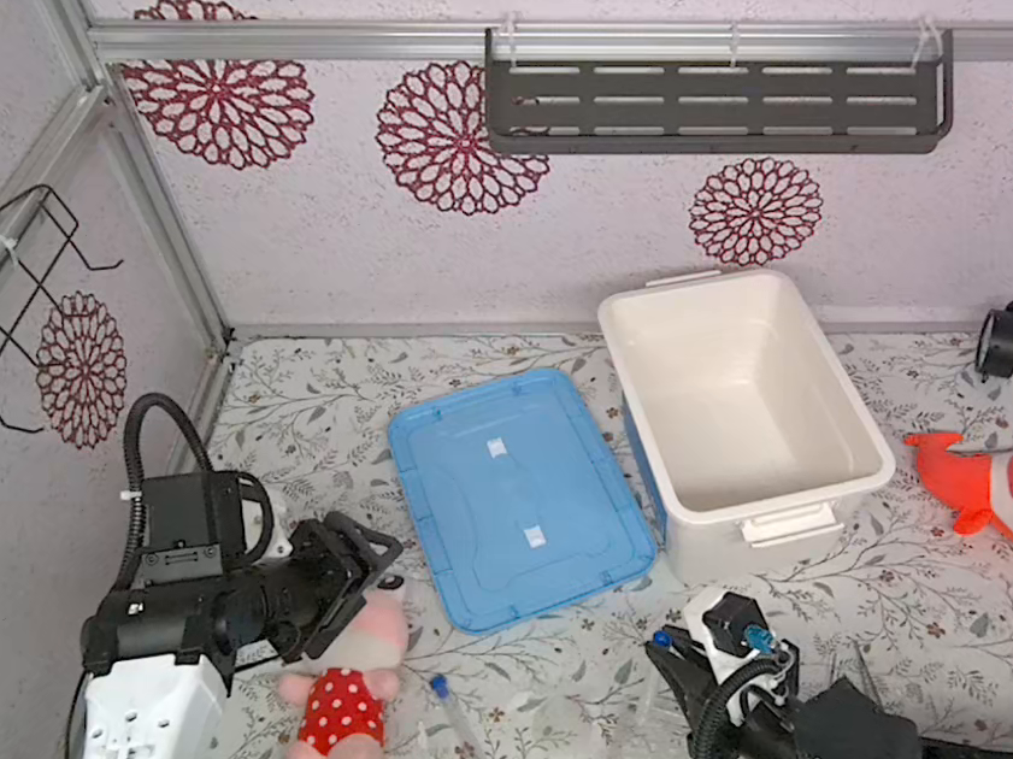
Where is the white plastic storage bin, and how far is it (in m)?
(748, 423), 1.151 m
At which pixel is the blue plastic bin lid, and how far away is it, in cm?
(517, 509), 106.6 cm
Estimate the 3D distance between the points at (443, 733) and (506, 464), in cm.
32.6
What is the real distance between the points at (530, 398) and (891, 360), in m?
0.490
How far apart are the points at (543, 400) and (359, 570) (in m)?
0.506
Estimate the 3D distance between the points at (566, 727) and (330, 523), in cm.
33.3
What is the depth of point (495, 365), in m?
1.207
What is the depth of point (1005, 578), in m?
0.994
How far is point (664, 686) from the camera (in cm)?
92.0
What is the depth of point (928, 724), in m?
0.892
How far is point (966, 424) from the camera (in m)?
1.142
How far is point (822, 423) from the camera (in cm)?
99.5
